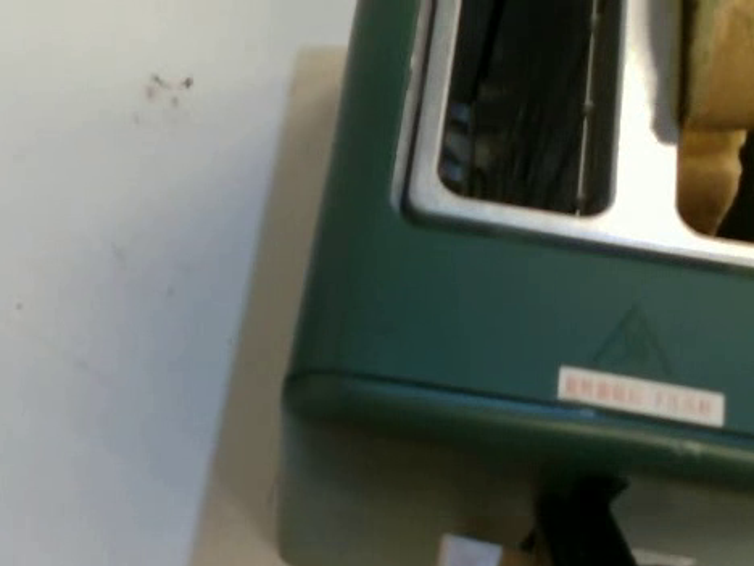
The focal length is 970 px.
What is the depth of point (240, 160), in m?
0.372
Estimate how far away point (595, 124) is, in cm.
20.7
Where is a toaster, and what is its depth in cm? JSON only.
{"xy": [450, 323], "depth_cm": 17.4}
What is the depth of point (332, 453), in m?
0.183
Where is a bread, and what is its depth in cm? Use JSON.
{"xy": [722, 95], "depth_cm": 18.5}
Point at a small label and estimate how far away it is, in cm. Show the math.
Position in the image: (643, 394)
Edge pixels: (558, 381), (723, 411)
Span in the image = sqrt((723 - 558)**2 + (411 - 381)**2) = 168 px
Real span ~ 3.0 cm
Depth = focal length * real span / span in the image = 970 * 3.0 / 168 = 17.3 cm
